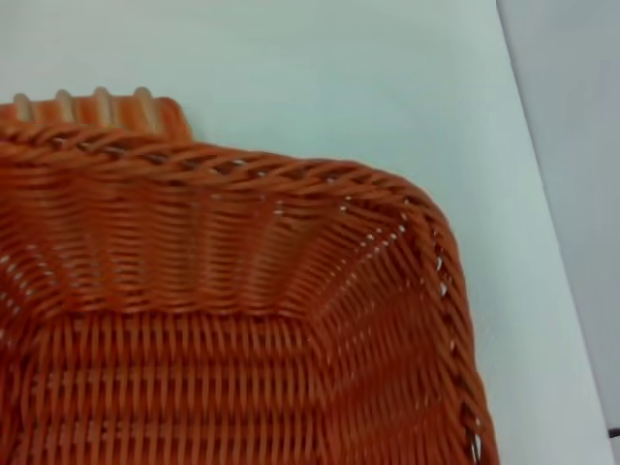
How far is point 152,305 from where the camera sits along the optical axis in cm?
27.5

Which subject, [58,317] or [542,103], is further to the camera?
[542,103]

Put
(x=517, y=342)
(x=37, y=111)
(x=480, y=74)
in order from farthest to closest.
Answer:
1. (x=480, y=74)
2. (x=517, y=342)
3. (x=37, y=111)

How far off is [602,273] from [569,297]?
0.028 metres

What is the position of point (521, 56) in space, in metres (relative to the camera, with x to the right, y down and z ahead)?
(0.141, -0.122, 0.408)

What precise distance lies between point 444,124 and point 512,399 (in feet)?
0.571

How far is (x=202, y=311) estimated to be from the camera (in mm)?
283

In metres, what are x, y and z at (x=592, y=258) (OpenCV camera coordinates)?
(0.152, 0.013, 0.326)

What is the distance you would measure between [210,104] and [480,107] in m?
0.180

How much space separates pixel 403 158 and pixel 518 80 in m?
0.117

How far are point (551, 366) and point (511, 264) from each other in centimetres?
6.0

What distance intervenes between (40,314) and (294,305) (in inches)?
4.50

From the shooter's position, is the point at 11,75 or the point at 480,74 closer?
the point at 11,75

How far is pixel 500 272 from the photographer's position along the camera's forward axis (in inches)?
13.31

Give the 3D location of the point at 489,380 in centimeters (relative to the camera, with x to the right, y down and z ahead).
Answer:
(9.0, 7.6, 30.7)

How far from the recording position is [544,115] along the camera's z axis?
37.8 centimetres

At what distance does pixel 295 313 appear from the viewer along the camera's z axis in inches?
11.53

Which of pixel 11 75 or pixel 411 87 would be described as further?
pixel 411 87

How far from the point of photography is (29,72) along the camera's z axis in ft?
1.000

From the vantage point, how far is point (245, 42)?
36.5cm

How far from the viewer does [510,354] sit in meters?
0.315

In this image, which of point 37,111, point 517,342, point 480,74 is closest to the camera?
point 37,111

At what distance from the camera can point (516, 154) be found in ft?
1.253
